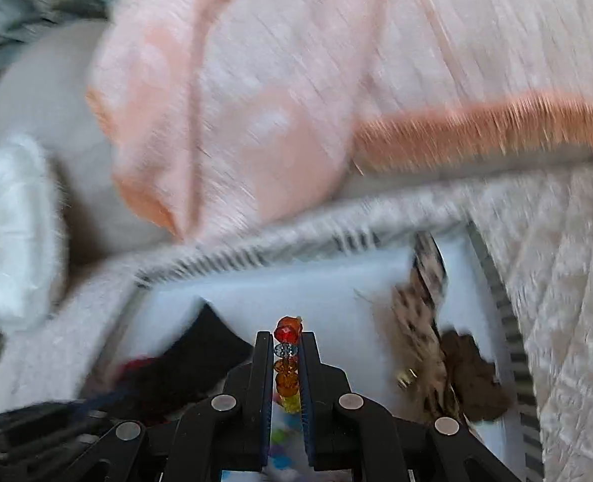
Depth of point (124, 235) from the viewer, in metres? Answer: about 0.489 m
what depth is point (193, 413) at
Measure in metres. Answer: about 0.066 m
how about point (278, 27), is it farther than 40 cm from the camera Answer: no
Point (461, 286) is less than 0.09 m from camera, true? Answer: no
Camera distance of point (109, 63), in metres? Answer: about 0.328 m
